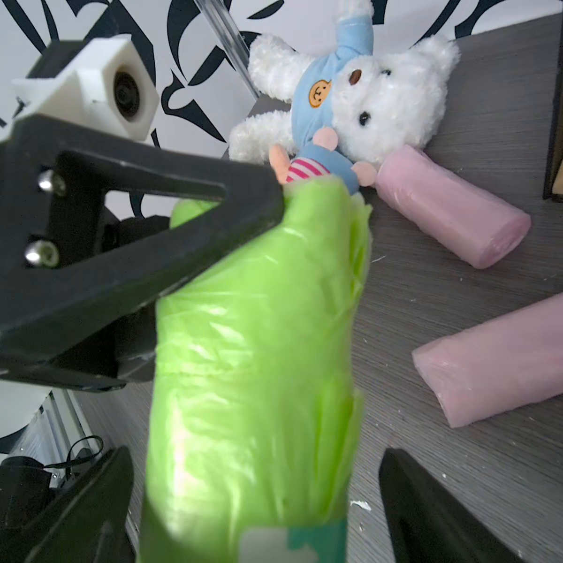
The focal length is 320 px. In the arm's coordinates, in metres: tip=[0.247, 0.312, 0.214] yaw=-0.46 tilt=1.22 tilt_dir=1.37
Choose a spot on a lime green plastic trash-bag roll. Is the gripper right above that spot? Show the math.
Lime green plastic trash-bag roll: pixel (257, 399)
Spot straight below the gripper: (263, 464)
Offset right in the picture ≈ 0.016 m
Offset up in the picture ≈ 0.008 m
Picture right, in the arm's axes = (cos(yaw), sin(yaw)) = (cos(-0.46), sin(-0.46)) = (0.896, -0.444)
Picture up, in the arm's axes = (-sin(yaw), cos(yaw)) = (0.444, 0.896)
Move = offset right * picture right + offset up * picture up = 0.016 * (0.896, -0.444) + 0.008 * (0.444, 0.896) = (0.018, 0.000) m
New position = tip + move = (0.247, 0.312) + (0.018, 0.000) = (0.265, 0.312) m
Length of the move = sqrt(0.018^2 + 0.000^2) = 0.018 m
Lined up (within 0.02 m)? 0.018 < 0.02, so yes
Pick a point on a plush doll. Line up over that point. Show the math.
Plush doll: pixel (363, 95)
Spot straight below the gripper: (263, 464)
Offset right in the picture ≈ 0.064 m
Offset up in the picture ≈ 0.328 m
Picture right, in the arm's axes = (cos(yaw), sin(yaw)) = (cos(-0.46), sin(-0.46)) = (0.896, -0.444)
Picture up, in the arm's axes = (-sin(yaw), cos(yaw)) = (0.444, 0.896)
Move = offset right * picture right + offset up * picture up = 0.064 * (0.896, -0.444) + 0.328 * (0.444, 0.896) = (0.203, 0.265) m
New position = tip + move = (0.247, 0.312) + (0.203, 0.265) = (0.450, 0.577) m
Length of the move = sqrt(0.203^2 + 0.265^2) = 0.334 m
Lined up already (within 0.02 m)? 0.334 >= 0.02, so no
